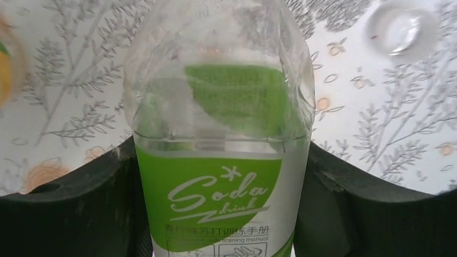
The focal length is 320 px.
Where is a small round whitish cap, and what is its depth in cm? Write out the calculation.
Location: (401, 29)
Edge pixels: (388, 56), (418, 5)
Apparent span = √((418 - 388)² + (56 - 5)²) = 59 px
True span ≈ 3.4 cm
Depth = focal length × true span / apparent span = 320 × 3.4 / 59 = 18.4 cm
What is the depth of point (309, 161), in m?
0.099
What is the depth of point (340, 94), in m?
0.210
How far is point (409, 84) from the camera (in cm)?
20.8
